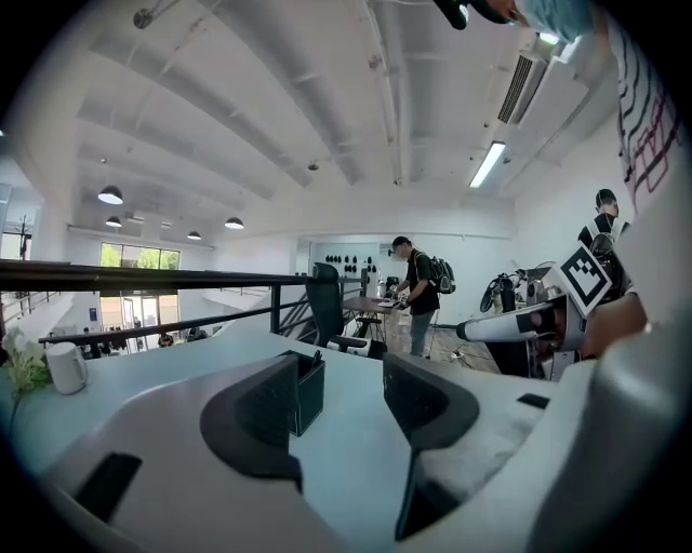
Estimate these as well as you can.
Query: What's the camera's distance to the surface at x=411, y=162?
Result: The depth of the surface at x=411, y=162 is 3.13 meters.
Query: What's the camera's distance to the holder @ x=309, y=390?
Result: The depth of the holder @ x=309, y=390 is 0.25 meters.
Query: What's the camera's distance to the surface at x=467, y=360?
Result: The depth of the surface at x=467, y=360 is 1.92 meters.
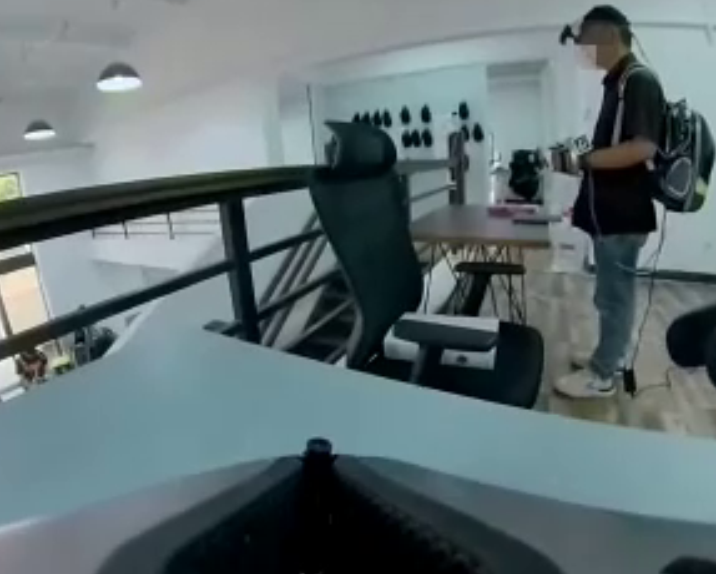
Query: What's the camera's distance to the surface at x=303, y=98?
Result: The depth of the surface at x=303, y=98 is 5.48 meters.
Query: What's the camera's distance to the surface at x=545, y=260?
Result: The depth of the surface at x=545, y=260 is 3.74 meters.
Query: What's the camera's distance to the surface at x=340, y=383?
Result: The depth of the surface at x=340, y=383 is 0.48 meters.
